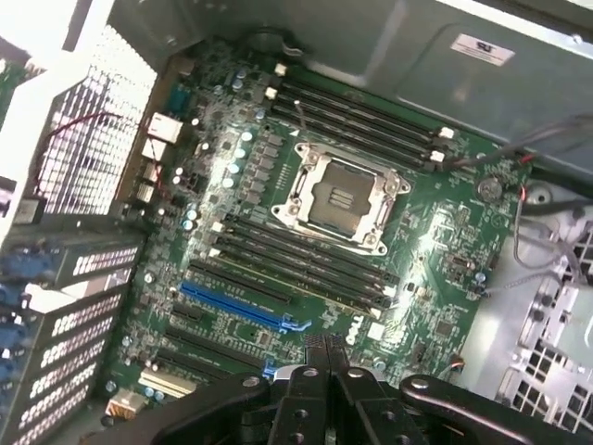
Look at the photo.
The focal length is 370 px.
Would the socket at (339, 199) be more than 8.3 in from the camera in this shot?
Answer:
yes
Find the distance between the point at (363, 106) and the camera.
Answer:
roughly 12.0 in
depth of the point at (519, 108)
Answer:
roughly 9.7 in
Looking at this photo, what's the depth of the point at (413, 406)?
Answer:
roughly 3.6 in
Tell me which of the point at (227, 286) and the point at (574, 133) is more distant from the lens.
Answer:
the point at (227, 286)
